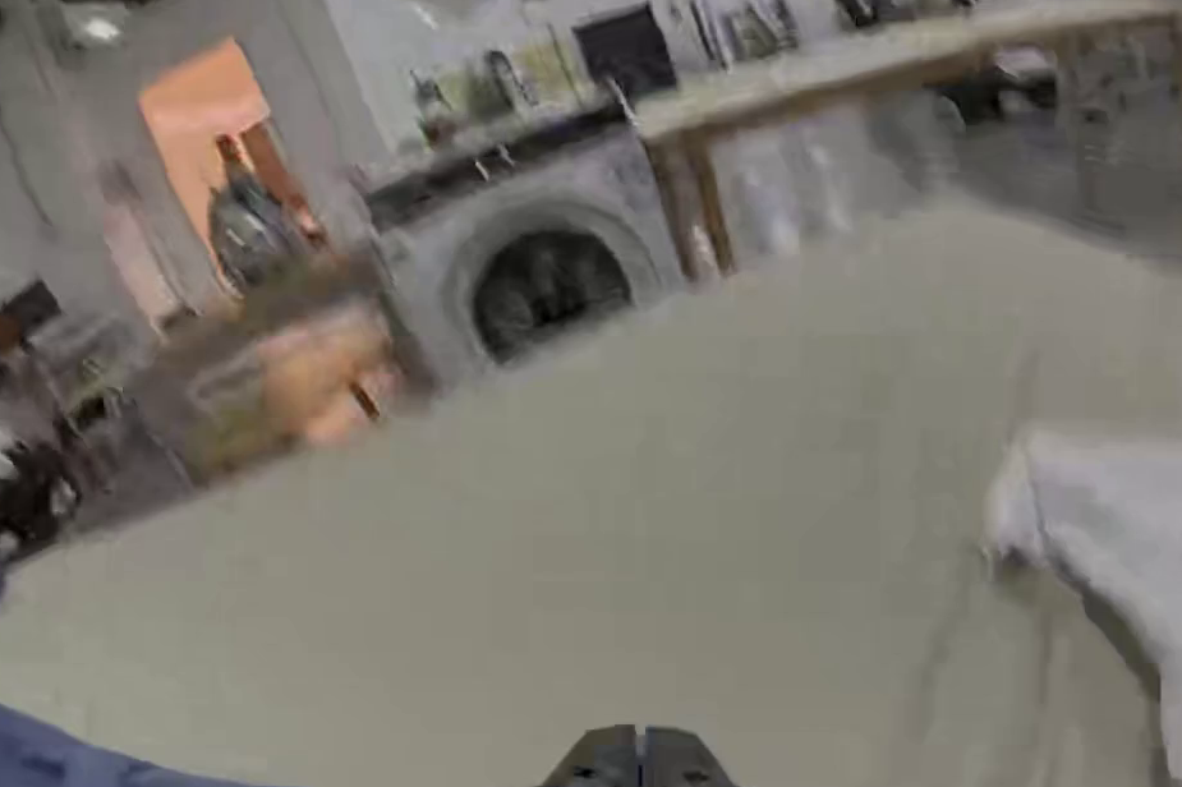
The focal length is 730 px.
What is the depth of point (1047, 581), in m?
0.393
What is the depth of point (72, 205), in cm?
471.1
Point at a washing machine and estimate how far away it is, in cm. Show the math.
Position in the image: (528, 230)
Edges: (388, 294), (652, 177)
Apparent span = √((652 - 388)² + (294 - 177)²) = 289 px
True span ≈ 61.1 cm
Distance from the camera = focal length × true span / apparent span = 730 × 61.1 / 289 = 154.3 cm
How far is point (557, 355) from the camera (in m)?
0.989
